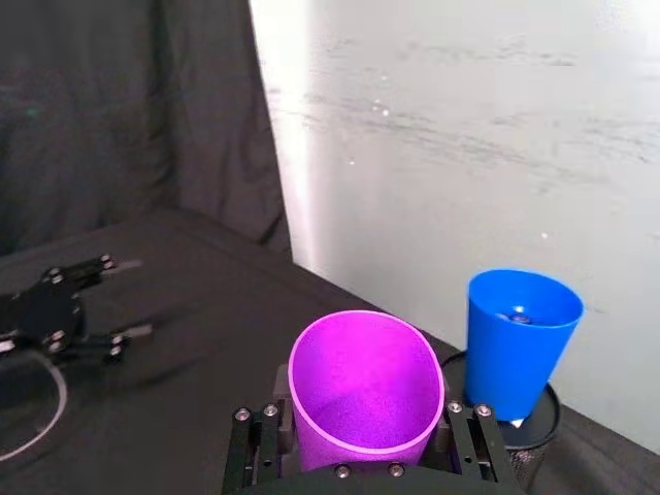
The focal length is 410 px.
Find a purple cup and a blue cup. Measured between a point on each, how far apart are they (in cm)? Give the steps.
Purple cup: pixel (365, 375), depth ≈ 17.1 cm
Blue cup: pixel (514, 311), depth ≈ 27.3 cm
Gap across the image ≈ 11.0 cm
Depth gap = 27.3 - 17.1 = 10.2 cm
Straight-line distance = sqrt(gap across the image^2 + depth gap^2) = sqrt(11.0^2 + 10.2^2) = 15.0 cm
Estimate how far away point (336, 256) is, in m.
1.009
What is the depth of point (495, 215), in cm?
65.5
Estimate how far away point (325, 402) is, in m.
0.172
